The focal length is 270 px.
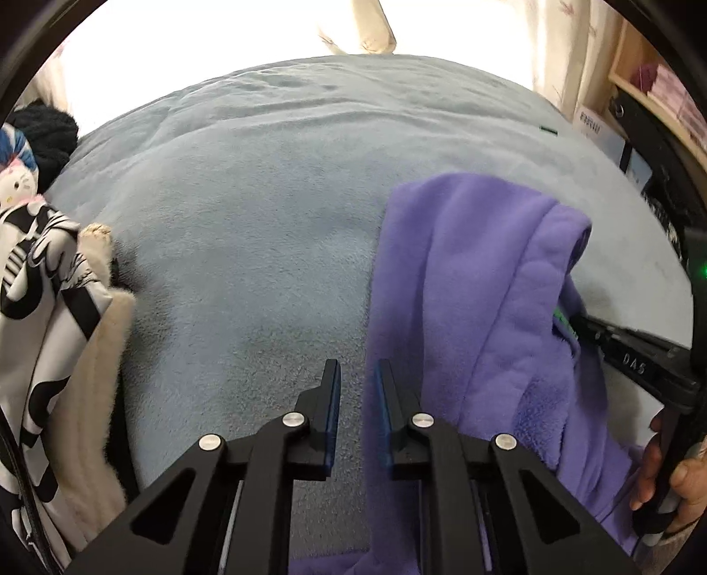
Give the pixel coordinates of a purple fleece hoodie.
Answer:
(477, 283)

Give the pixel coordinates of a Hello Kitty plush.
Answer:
(19,181)

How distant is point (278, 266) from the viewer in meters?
0.173

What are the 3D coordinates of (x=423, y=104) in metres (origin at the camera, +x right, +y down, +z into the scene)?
(0.092, -0.264, 0.289)

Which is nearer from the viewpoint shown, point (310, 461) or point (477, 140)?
point (310, 461)

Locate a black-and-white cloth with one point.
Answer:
[39,283]

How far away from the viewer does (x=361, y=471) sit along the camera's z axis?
12.4cm

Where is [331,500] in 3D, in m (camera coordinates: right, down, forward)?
(-0.012, 0.105, 0.116)

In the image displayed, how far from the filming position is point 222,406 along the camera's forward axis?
5.24 inches

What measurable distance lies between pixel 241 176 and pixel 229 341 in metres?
0.149

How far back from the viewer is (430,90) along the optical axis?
31.2 centimetres

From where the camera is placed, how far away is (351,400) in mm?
138

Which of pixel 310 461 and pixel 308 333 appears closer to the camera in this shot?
pixel 310 461

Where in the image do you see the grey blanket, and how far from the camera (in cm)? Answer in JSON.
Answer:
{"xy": [248, 212], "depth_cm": 19.2}

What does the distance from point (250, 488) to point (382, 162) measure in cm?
24.6

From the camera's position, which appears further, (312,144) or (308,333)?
(312,144)

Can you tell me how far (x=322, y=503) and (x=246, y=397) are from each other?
0.072m

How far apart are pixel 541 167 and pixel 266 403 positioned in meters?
0.369

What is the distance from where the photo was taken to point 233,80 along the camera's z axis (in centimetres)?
32.9

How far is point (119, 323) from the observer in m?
0.135

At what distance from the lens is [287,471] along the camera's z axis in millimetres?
60
